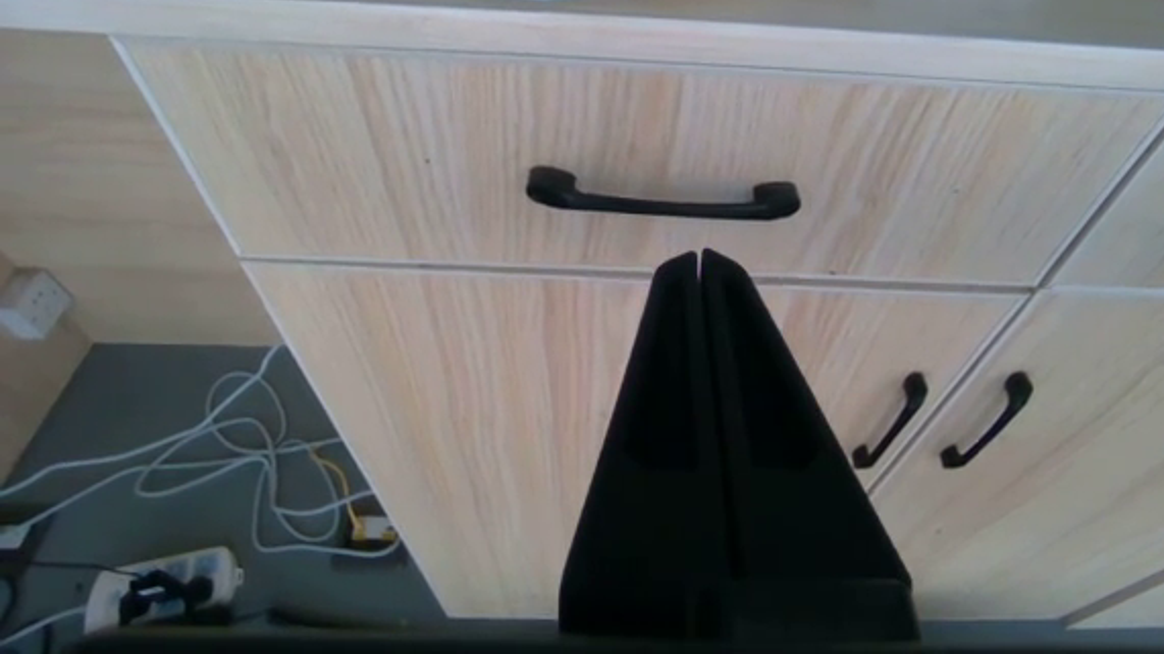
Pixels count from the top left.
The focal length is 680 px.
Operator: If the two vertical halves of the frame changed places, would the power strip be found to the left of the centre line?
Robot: No.
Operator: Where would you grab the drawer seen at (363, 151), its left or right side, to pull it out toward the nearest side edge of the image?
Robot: Left.
